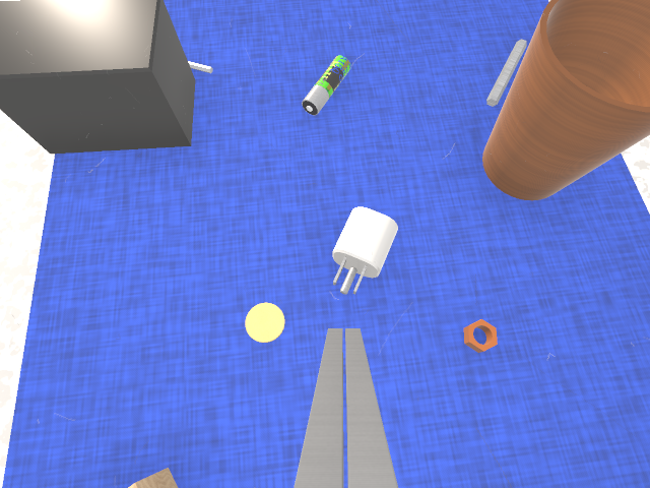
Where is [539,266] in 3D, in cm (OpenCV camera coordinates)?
(13.8, 1.5, 24.7)

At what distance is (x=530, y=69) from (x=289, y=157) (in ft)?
0.51

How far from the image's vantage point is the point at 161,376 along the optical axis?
222 millimetres

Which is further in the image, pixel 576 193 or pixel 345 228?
pixel 576 193

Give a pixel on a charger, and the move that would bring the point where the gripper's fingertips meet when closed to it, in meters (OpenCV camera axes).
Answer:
(364,245), offset (0.015, -0.036, 0.074)

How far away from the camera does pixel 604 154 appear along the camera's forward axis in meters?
0.20

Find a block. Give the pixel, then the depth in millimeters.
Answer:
(94, 74), 213 millimeters

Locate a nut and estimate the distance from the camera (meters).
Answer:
[488,331], 0.228 meters

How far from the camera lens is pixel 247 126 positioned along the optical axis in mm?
286

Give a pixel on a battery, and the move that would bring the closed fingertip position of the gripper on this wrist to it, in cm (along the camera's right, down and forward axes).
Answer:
(326, 85), offset (-0.6, -15.3, 13.6)

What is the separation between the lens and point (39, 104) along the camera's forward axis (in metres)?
0.23

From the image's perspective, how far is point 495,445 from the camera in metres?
0.21

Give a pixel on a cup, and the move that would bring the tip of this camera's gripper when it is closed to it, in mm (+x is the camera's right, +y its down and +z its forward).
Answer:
(566, 113), offset (107, -99, 37)

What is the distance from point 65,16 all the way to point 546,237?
0.33 metres

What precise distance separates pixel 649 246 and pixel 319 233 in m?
0.22

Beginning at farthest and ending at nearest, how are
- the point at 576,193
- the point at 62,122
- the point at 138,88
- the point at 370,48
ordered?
1. the point at 370,48
2. the point at 576,193
3. the point at 62,122
4. the point at 138,88

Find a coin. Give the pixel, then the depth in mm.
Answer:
(265, 322), 231 mm

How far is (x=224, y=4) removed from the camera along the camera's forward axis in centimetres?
33.3

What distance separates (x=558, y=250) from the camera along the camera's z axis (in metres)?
0.25

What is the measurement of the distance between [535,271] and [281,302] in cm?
16.2

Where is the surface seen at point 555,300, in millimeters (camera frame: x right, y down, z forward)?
(143, 35, 239)

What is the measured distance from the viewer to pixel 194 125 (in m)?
0.29

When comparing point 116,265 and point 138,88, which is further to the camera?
point 116,265
